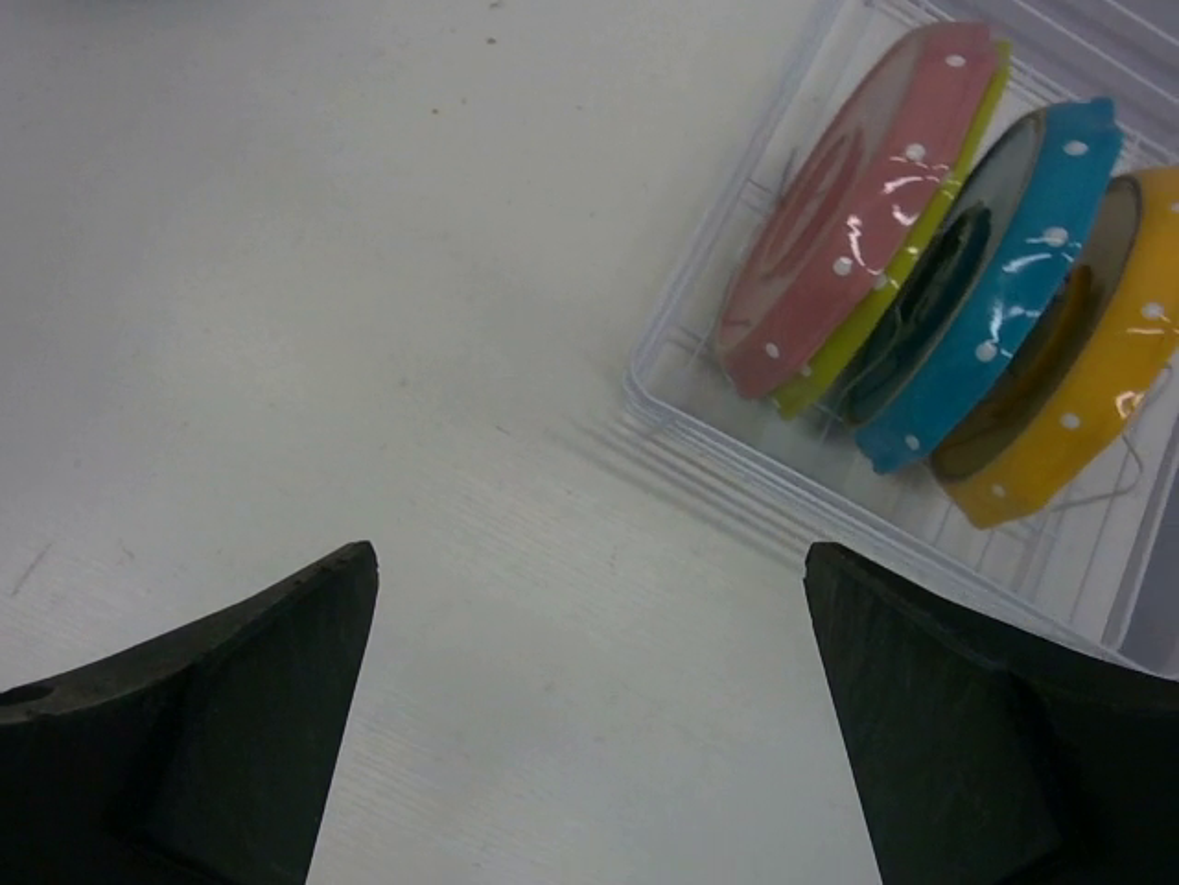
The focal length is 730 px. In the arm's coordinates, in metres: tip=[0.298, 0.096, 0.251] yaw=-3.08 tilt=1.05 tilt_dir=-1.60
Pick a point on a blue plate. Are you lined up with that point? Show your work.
Blue plate: pixel (1004, 284)
Going straight down, the gripper lands at: (519, 586)
Offset right in the picture ≈ 0.176 m
Offset up in the picture ≈ 0.110 m
Picture right, in the arm's axes = (cos(yaw), sin(yaw)) = (cos(-3.08), sin(-3.08)) = (-0.998, -0.062)
Picture up, in the arm's axes = (-sin(yaw), cos(yaw)) = (0.062, -0.998)
Move = offset right × picture right + offset up × picture up = 0.176 × (-0.998, -0.062) + 0.110 × (0.062, -0.998) = (-0.169, -0.121) m
Goal = tip + move = (0.298, 0.096) + (-0.169, -0.121) = (0.129, -0.025) m
Distance to move = √((-0.169)² + (-0.121)²) = 0.208 m
Lined up (within 0.02 m)? 0.208 ≥ 0.02, so no
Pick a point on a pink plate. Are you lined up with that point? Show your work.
Pink plate: pixel (857, 205)
Going straight down, the gripper lands at: (519, 586)
Offset right in the picture ≈ 0.118 m
Offset up in the picture ≈ 0.139 m
Picture right, in the arm's axes = (cos(yaw), sin(yaw)) = (cos(-3.08), sin(-3.08)) = (-0.998, -0.062)
Picture up, in the arm's axes = (-sin(yaw), cos(yaw)) = (0.062, -0.998)
Move = offset right × picture right + offset up × picture up = 0.118 × (-0.998, -0.062) + 0.139 × (0.062, -0.998) = (-0.109, -0.146) m
Goal = tip + move = (0.298, 0.096) + (-0.109, -0.146) = (0.189, -0.050) m
Distance to move = √((-0.109)² + (-0.146)²) = 0.182 m
Lined up (within 0.02 m)? 0.182 ≥ 0.02, so no
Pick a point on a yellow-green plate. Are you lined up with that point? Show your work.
Yellow-green plate: pixel (898, 270)
Going straight down, the gripper lands at: (519, 586)
Offset right in the picture ≈ 0.133 m
Offset up in the picture ≈ 0.115 m
Picture right, in the arm's axes = (cos(yaw), sin(yaw)) = (cos(-3.08), sin(-3.08)) = (-0.998, -0.062)
Picture up, in the arm's axes = (-sin(yaw), cos(yaw)) = (0.062, -0.998)
Move = offset right × picture right + offset up × picture up = 0.133 × (-0.998, -0.062) + 0.115 × (0.062, -0.998) = (-0.126, -0.123) m
Goal = tip + move = (0.298, 0.096) + (-0.126, -0.123) = (0.172, -0.027) m
Distance to move = √((-0.126)² + (-0.123)²) = 0.176 m
Lined up (within 0.02 m)? 0.176 ≥ 0.02, so no
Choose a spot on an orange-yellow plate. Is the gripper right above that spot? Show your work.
Orange-yellow plate: pixel (1097, 369)
Going straight down, the gripper lands at: (519, 586)
Offset right in the picture ≈ 0.220 m
Offset up in the picture ≈ 0.081 m
Picture right, in the arm's axes = (cos(yaw), sin(yaw)) = (cos(-3.08), sin(-3.08)) = (-0.998, -0.062)
Picture up, in the arm's axes = (-sin(yaw), cos(yaw)) = (0.062, -0.998)
Move = offset right × picture right + offset up × picture up = 0.220 × (-0.998, -0.062) + 0.081 × (0.062, -0.998) = (-0.215, -0.094) m
Goal = tip + move = (0.298, 0.096) + (-0.215, -0.094) = (0.083, 0.002) m
Distance to move = √((-0.215)² + (-0.094)²) = 0.235 m
Lined up (within 0.02 m)? 0.235 ≥ 0.02, so no
